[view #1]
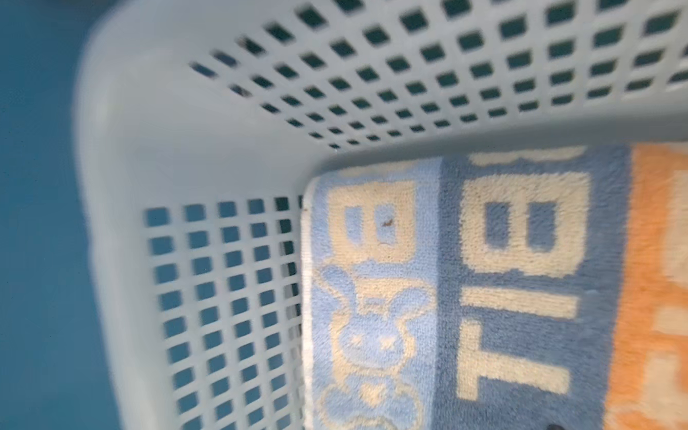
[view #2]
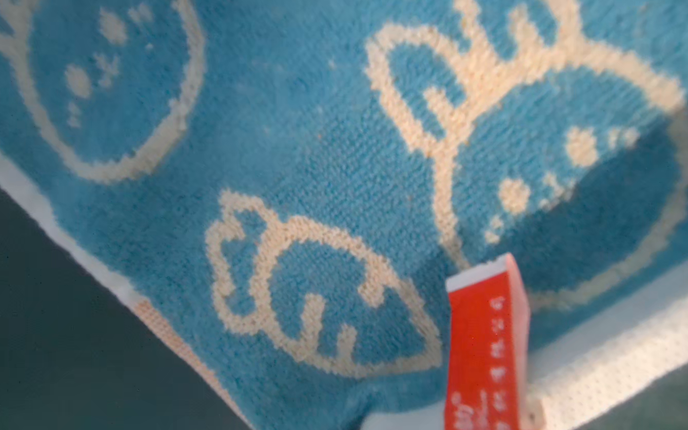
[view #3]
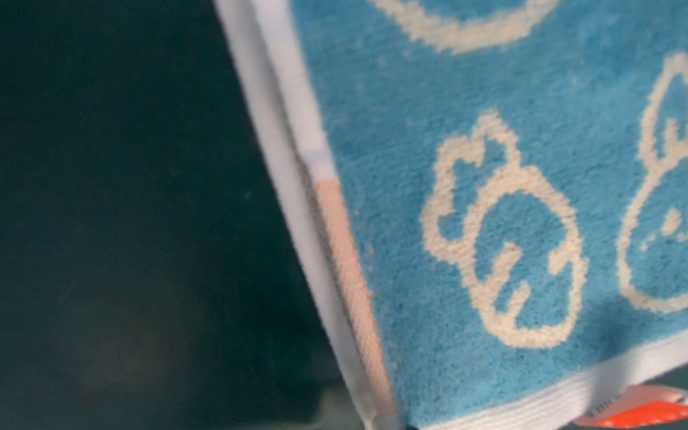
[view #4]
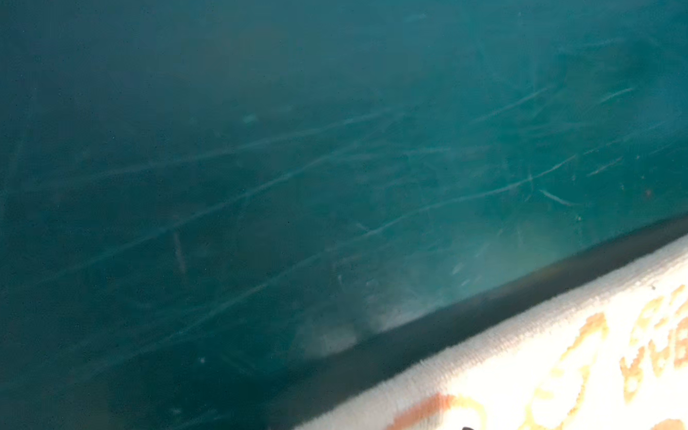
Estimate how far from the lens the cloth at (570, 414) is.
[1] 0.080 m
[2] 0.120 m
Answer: [2] 0.120 m
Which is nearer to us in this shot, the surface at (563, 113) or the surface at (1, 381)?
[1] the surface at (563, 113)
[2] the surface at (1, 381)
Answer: [2] the surface at (1, 381)
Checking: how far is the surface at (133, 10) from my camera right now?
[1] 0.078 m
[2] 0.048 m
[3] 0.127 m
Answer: [1] 0.078 m
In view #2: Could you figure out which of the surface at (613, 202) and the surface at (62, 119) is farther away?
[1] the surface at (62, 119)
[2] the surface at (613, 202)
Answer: [1] the surface at (62, 119)
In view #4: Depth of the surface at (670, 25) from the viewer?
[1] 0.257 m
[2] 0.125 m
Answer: [2] 0.125 m
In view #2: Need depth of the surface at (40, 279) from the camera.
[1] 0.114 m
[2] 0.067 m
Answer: [1] 0.114 m
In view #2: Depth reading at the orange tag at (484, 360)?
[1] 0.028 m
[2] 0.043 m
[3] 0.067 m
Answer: [3] 0.067 m
